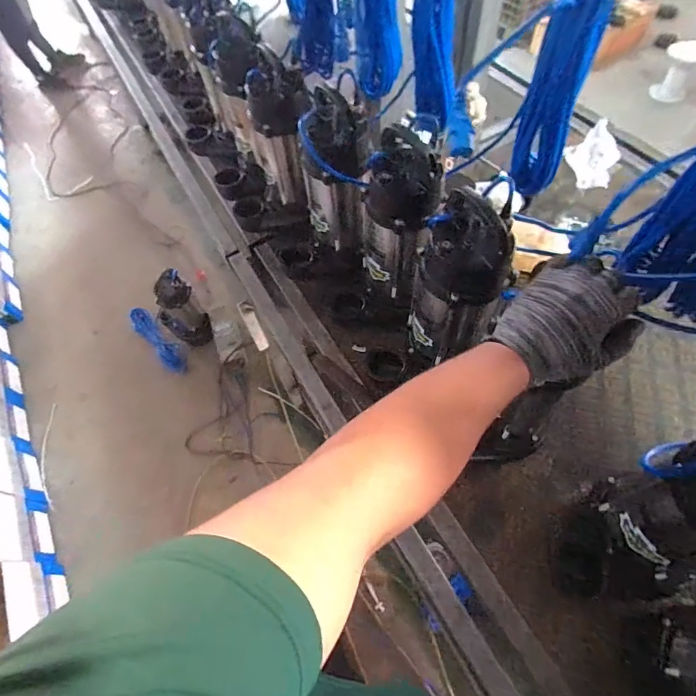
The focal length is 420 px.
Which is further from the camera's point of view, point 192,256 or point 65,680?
point 192,256

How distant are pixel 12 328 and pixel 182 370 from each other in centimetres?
90.3

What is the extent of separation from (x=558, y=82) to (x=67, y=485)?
1807 mm

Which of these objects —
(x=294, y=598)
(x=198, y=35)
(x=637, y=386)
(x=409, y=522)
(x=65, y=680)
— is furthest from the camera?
(x=198, y=35)

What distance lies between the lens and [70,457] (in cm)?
161.6

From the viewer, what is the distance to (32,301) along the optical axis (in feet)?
7.521

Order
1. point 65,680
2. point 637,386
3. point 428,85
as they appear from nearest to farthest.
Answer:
point 65,680 → point 428,85 → point 637,386

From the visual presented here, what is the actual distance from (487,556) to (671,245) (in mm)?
501

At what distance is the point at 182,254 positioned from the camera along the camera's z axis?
2.224 metres

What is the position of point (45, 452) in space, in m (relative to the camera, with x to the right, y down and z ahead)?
(-1.182, 0.408, 1.657)

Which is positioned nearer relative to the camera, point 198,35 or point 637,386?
point 637,386

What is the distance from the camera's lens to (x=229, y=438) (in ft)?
5.252

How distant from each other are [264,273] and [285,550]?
88.2 centimetres

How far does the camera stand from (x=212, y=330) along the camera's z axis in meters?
1.757

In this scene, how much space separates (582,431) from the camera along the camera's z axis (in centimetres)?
82.7

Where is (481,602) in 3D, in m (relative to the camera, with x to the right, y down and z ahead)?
(0.201, 0.383, 0.638)

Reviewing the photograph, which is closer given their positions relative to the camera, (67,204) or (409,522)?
(409,522)

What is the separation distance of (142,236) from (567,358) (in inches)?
98.04

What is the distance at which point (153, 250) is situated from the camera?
2.347 metres

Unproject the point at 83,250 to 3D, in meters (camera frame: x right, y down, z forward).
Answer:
(-1.479, -0.544, 2.372)

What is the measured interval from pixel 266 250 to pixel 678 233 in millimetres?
802

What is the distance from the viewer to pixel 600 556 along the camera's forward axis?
593 mm

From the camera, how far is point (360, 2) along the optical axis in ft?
2.283
